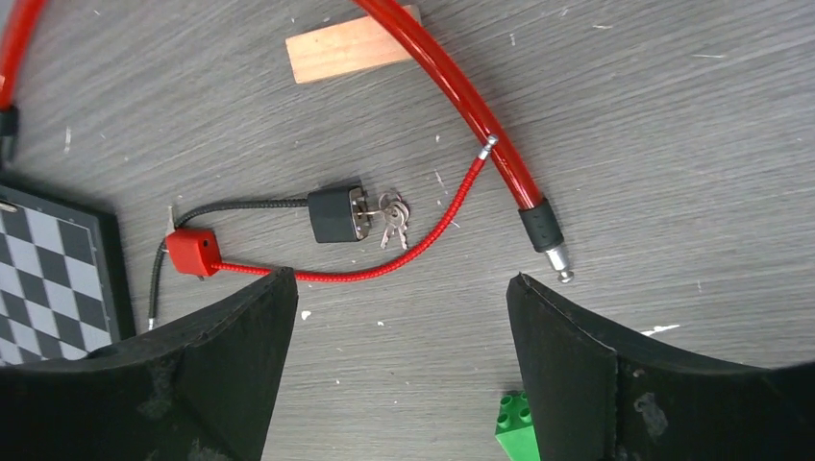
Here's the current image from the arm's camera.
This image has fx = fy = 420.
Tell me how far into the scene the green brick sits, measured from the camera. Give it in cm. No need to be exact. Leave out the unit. 26
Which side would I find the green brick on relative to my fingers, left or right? right
